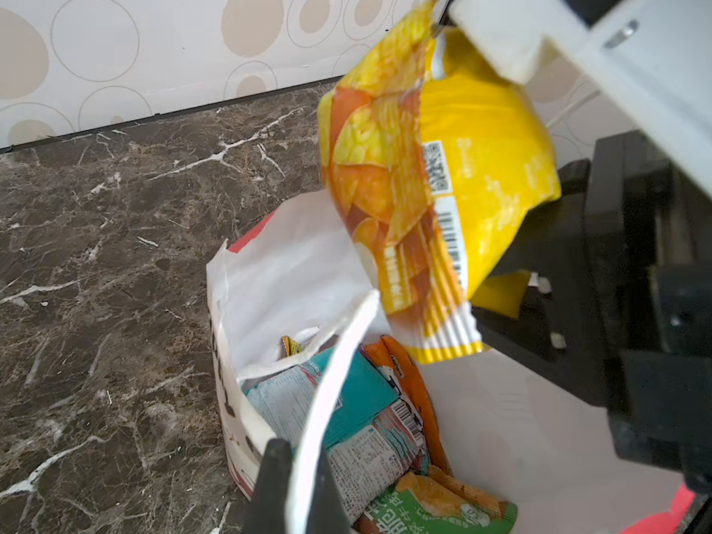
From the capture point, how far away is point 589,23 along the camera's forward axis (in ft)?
0.323

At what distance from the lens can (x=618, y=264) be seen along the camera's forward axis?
12.1cm

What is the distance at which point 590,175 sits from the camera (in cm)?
13.8

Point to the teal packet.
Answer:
(347,392)

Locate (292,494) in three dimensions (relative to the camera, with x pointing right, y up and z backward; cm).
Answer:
(-1.3, -4.0, -7.4)

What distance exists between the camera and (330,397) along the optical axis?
87mm

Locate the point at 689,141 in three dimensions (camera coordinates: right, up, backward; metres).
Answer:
(0.075, 0.027, -0.101)

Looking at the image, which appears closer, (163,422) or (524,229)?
(524,229)

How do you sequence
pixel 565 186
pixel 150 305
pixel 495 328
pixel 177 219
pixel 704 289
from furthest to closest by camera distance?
pixel 177 219 → pixel 150 305 → pixel 495 328 → pixel 565 186 → pixel 704 289

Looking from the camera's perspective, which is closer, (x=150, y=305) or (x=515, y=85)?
(x=515, y=85)

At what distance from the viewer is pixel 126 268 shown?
1.296 feet

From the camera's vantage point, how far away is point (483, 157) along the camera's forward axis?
0.366 ft

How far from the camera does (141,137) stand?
48.9 cm

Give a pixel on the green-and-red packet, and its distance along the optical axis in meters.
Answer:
[443,523], 0.292 meters

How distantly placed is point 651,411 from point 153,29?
591mm

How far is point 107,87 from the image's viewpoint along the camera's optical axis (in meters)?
0.474

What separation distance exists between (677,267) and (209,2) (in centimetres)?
57.9

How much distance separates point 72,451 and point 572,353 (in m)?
0.375

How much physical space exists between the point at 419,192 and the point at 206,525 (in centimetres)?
33.5
